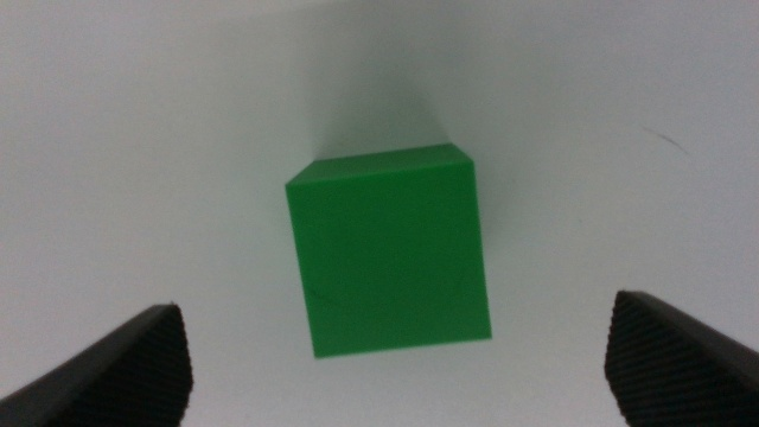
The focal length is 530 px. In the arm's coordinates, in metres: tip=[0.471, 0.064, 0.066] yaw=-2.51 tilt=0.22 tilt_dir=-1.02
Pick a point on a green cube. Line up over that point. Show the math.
Green cube: pixel (386, 217)
Spot straight below the gripper: (399, 325)
Offset right in the image ≈ -0.004 m
Offset up in the image ≈ 0.029 m
Image right, in the arm's axes = (cos(yaw), sin(yaw)) = (cos(-2.51), sin(-2.51)) = (-0.807, -0.590)
Image up, in the arm's axes = (-sin(yaw), cos(yaw)) = (0.590, -0.807)
Move = offset right * image right + offset up * image up = -0.004 * (-0.807, -0.590) + 0.029 * (0.590, -0.807) = (0.020, -0.021) m
Target = tip + move = (0.471, 0.064) + (0.020, -0.021) = (0.491, 0.043) m
Distance to move = sqrt(0.020^2 + (-0.021)^2) = 0.029 m
Already lined up (within 0.02 m)? 0.029 >= 0.02, so no
